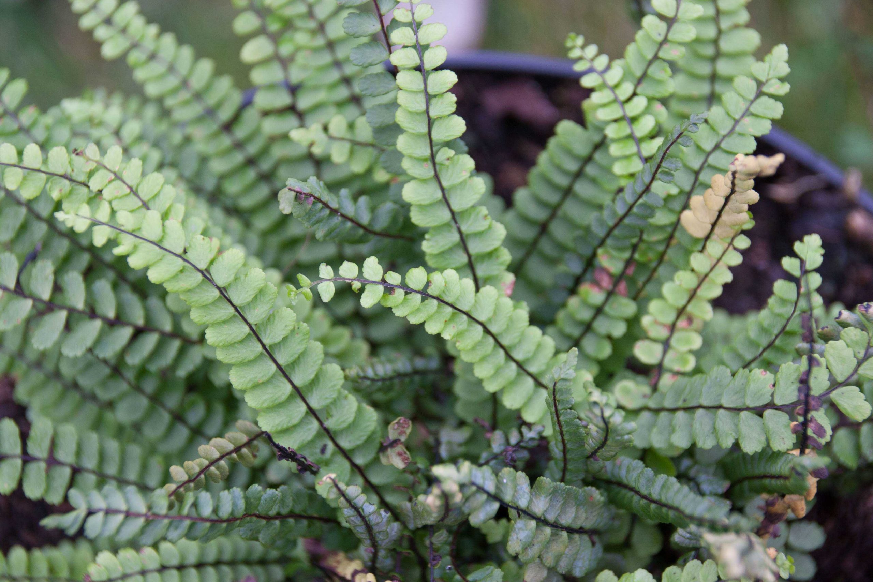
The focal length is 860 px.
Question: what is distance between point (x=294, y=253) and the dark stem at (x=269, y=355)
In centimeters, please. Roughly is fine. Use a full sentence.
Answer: A straight line from point (x=294, y=253) to the dark stem at (x=269, y=355) would be 8 cm long.

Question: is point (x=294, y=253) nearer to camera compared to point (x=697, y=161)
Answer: nope

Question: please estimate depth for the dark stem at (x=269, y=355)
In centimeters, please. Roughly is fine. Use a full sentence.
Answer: As far as I can tell, the dark stem at (x=269, y=355) is 21 cm from the camera.

